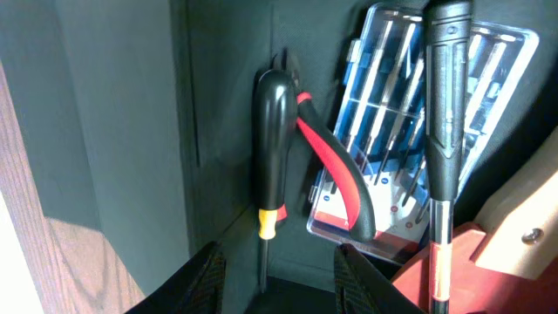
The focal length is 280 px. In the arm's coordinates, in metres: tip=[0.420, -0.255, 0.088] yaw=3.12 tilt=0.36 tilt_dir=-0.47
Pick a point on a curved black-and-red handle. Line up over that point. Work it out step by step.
Curved black-and-red handle: at (334, 156)
Where the gripper would land: (326, 171)
Error right in the picture ≈ 0.009 m
Error up in the picture ≈ 0.020 m
Picture right, in the arm's axes = (cos(yaw), sin(yaw)) = (cos(3.12), sin(3.12)) = (-1.000, 0.022)
Picture up, in the arm's axes = (-sin(yaw), cos(yaw)) = (-0.022, -1.000)
Move = error right × picture right + error up × picture up = 0.009 × (-1.000, 0.022) + 0.020 × (-0.022, -1.000) = (-0.009, -0.020) m
Goal = tip + move = (0.420, -0.255) + (-0.009, -0.020) = (0.411, -0.275) m
Distance to move = √((-0.009)² + (-0.020)²) = 0.022 m
Lined up before the move (within 0.02 m)? 0.022 ≥ 0.02, so no
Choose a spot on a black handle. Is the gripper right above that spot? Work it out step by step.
Black handle: at (274, 110)
Where the gripper would land: (326, 171)
Error right in the picture ≈ -0.023 m
Error up in the picture ≈ 0.041 m
Picture right, in the arm's axes = (cos(yaw), sin(yaw)) = (cos(3.12), sin(3.12)) = (-1.000, 0.022)
Picture up, in the arm's axes = (-sin(yaw), cos(yaw)) = (-0.022, -1.000)
Move = error right × picture right + error up × picture up = -0.023 × (-1.000, 0.022) + 0.041 × (-0.022, -1.000) = (0.022, -0.042) m
Goal = tip + move = (0.420, -0.255) + (0.022, -0.042) = (0.442, -0.297) m
Distance to move = √(0.022² + (-0.042)²) = 0.047 m
Lined up (within 0.02 m)? 0.047 ≥ 0.02, so no
